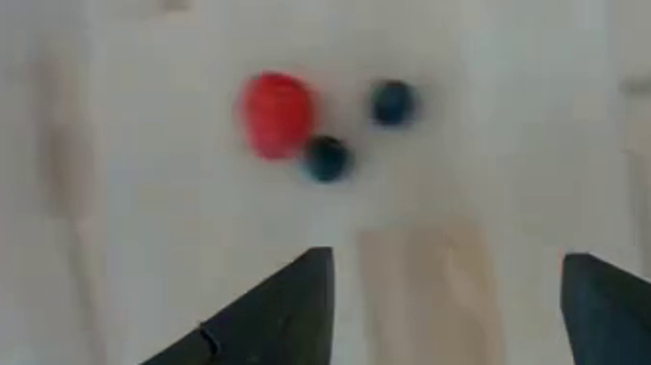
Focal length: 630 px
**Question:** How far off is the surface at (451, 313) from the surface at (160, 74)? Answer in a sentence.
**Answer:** From the surface at (160, 74) to the surface at (451, 313) it is 125 millimeters.

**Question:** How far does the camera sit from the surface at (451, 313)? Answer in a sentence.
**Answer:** The surface at (451, 313) lies at roughly 195 millimeters from the camera.

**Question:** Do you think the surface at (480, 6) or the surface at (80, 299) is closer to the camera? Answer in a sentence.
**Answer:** Of the surface at (480, 6) and the surface at (80, 299), the lower depth value goes to the surface at (480, 6).

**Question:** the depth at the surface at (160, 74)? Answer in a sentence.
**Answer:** From the look of it, the surface at (160, 74) is 219 millimeters from the camera.

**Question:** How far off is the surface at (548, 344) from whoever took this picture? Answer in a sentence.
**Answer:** The distance between the lens and the surface at (548, 344) is 187 millimeters.

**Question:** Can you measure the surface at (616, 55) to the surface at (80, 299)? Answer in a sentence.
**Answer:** The Euclidean distance from the surface at (616, 55) to the surface at (80, 299) measures 197 millimeters.

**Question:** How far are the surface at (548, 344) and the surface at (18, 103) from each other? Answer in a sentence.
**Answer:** The surface at (548, 344) and the surface at (18, 103) sit about 200 millimeters from each other.

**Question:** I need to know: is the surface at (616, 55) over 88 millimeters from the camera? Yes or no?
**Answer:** yes

